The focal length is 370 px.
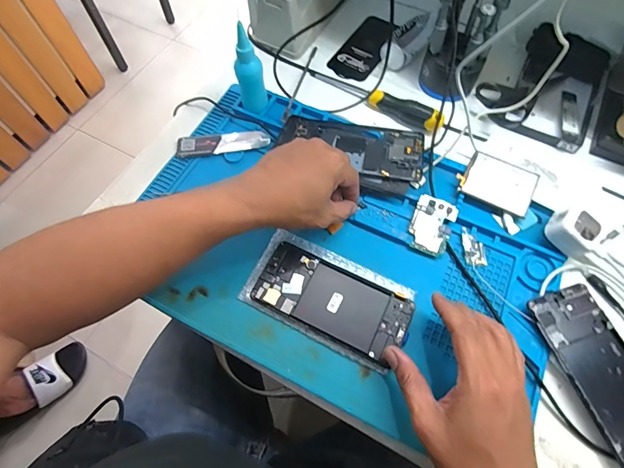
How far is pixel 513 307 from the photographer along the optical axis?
0.388 metres

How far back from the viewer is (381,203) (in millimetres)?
438

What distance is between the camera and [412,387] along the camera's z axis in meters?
0.312

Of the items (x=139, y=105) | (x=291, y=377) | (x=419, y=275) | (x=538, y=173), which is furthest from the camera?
(x=139, y=105)

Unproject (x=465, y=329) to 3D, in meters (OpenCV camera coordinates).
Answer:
(0.127, 0.078, 0.303)

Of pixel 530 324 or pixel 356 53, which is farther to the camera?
pixel 356 53

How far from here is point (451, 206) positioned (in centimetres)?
42.3

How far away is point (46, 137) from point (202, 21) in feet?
2.886

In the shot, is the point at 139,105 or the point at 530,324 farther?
the point at 139,105

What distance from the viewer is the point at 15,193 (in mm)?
1403

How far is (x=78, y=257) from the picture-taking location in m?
0.292

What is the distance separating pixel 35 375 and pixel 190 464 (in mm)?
934

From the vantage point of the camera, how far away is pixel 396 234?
0.420 metres

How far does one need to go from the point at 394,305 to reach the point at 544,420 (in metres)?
0.169

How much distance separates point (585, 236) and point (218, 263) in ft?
1.298

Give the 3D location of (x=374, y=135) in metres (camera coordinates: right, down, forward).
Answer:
(0.081, -0.127, 0.468)

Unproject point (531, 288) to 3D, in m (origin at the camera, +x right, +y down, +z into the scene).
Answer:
(0.238, 0.059, 0.400)

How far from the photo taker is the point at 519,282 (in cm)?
40.4

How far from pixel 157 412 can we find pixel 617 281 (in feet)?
1.956

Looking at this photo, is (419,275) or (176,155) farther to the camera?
(176,155)

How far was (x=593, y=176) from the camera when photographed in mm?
459

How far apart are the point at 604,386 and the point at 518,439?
151 mm

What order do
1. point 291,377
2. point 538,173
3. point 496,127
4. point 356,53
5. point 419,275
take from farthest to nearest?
point 356,53 → point 496,127 → point 538,173 → point 419,275 → point 291,377
